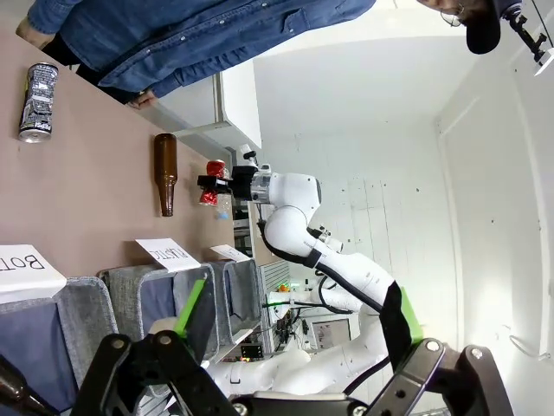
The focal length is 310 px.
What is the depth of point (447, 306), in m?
3.117
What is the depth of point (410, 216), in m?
3.327
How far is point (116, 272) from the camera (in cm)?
48.6
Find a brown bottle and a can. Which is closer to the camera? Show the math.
Brown bottle: at (164, 142), depth ≈ 68.7 cm
Can: at (35, 123), depth ≈ 32.2 cm
Depths: 32.2 < 68.7
Answer: can
